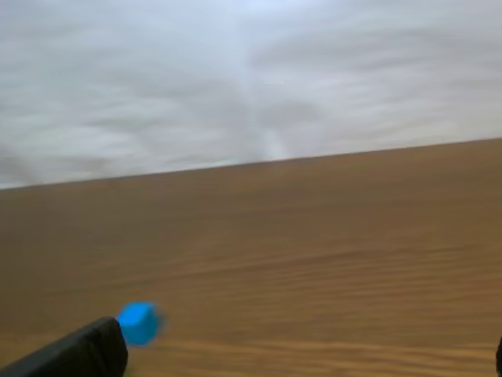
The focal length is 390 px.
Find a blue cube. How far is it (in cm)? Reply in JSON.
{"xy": [140, 323], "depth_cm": 35.1}
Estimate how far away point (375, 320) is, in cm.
33.4
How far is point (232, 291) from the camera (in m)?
0.401
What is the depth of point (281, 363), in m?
0.314
